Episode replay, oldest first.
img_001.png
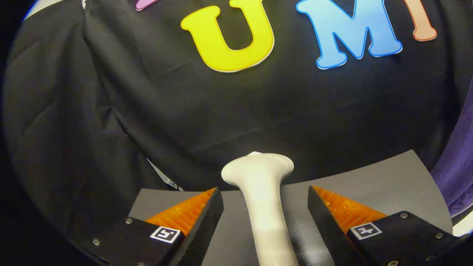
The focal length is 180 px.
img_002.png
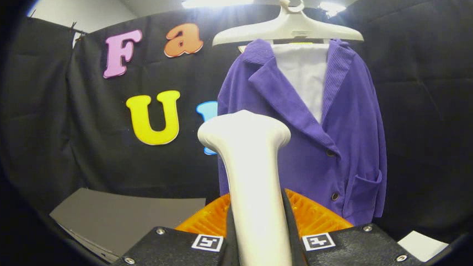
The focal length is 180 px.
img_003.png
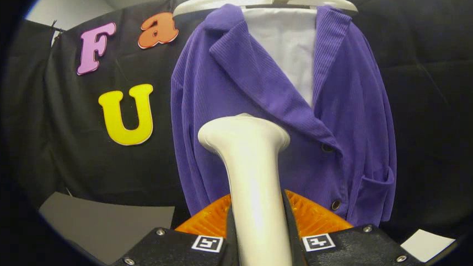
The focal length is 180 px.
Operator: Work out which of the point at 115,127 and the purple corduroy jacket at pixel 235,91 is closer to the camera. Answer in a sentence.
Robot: The nearer to the camera, of the point at 115,127 and the purple corduroy jacket at pixel 235,91, is the purple corduroy jacket at pixel 235,91.
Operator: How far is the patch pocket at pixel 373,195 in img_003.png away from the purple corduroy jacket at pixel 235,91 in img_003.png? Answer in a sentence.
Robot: The Euclidean distance from the patch pocket at pixel 373,195 in img_003.png to the purple corduroy jacket at pixel 235,91 in img_003.png measures 0.324 m.
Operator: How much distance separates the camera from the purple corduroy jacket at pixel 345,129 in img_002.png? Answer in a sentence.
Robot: The purple corduroy jacket at pixel 345,129 in img_002.png appears at a camera distance of 0.332 m.
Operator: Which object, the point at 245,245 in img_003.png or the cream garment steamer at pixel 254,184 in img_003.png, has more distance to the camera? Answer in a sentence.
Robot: When the point at 245,245 in img_003.png and the cream garment steamer at pixel 254,184 in img_003.png are compared by camera distance, the farther is the cream garment steamer at pixel 254,184 in img_003.png.
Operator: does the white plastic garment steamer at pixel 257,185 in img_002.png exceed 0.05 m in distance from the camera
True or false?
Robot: true
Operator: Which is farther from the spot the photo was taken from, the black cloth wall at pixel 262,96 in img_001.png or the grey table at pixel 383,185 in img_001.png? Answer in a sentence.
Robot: Between the black cloth wall at pixel 262,96 in img_001.png and the grey table at pixel 383,185 in img_001.png, the one lying at greater depth is the black cloth wall.
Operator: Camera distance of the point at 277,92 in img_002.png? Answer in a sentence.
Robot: From the lens, the point at 277,92 in img_002.png is about 0.314 m away.
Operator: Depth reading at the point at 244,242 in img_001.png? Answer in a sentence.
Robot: In camera coordinates, the point at 244,242 in img_001.png has a depth of 0.193 m.
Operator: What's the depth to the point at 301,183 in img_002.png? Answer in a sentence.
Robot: The distance from the camera to the point at 301,183 in img_002.png is 0.349 m.
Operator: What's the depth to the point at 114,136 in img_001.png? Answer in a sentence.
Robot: In camera coordinates, the point at 114,136 in img_001.png has a depth of 0.604 m.
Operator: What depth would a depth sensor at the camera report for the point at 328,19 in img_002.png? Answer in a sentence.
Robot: The depth of the point at 328,19 in img_002.png is 0.966 m.
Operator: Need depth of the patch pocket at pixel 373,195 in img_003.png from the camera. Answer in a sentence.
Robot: In camera coordinates, the patch pocket at pixel 373,195 in img_003.png has a depth of 0.247 m.
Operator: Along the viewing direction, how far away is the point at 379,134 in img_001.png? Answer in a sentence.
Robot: The point at 379,134 in img_001.png sits 0.611 m from the camera.
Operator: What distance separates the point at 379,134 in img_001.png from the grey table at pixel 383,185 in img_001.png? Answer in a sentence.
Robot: The segment joining the point at 379,134 in img_001.png and the grey table at pixel 383,185 in img_001.png has a length of 0.618 m.
